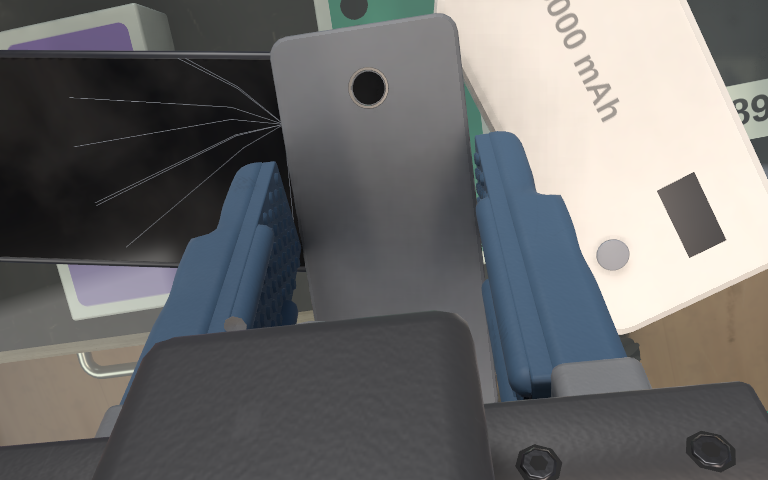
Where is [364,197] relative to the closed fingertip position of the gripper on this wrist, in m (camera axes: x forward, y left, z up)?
(0.004, 0.005, 0.000)

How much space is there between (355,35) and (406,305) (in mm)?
71

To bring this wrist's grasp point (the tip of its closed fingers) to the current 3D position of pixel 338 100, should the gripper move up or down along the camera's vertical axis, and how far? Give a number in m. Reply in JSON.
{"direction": "up", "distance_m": 0.024}

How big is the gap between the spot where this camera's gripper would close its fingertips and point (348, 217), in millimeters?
12

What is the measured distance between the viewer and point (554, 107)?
0.607ft

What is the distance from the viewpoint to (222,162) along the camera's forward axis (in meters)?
0.204

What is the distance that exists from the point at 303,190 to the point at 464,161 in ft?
0.140

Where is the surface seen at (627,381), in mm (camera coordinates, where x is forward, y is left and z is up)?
(83, -33, -19)

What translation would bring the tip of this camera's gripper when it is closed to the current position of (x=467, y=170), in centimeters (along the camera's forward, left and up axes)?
(0.1, -2.2, 0.6)

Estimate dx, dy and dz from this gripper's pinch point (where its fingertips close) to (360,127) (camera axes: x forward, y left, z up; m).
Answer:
(0.000, 0.006, 0.017)

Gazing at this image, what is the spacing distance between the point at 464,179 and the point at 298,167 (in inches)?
1.71

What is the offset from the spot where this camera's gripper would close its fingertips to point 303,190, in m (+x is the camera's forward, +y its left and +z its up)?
(0.005, 0.021, 0.001)

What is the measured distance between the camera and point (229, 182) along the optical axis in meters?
0.205

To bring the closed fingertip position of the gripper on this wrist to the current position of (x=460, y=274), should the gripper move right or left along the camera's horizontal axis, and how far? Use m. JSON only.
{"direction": "right", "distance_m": 0.021}

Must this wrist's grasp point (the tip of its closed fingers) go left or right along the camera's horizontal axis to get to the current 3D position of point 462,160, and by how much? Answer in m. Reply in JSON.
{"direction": "right", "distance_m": 0.021}

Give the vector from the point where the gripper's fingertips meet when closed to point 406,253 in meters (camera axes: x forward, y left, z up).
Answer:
(0.006, -0.006, -0.015)

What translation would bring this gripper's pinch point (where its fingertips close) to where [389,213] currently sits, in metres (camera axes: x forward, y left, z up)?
(0.005, -0.002, -0.005)

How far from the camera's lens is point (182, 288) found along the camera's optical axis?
0.380 feet

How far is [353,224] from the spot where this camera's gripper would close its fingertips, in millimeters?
12

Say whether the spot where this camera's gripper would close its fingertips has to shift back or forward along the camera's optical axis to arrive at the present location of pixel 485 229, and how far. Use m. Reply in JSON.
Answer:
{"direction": "back", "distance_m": 0.040}
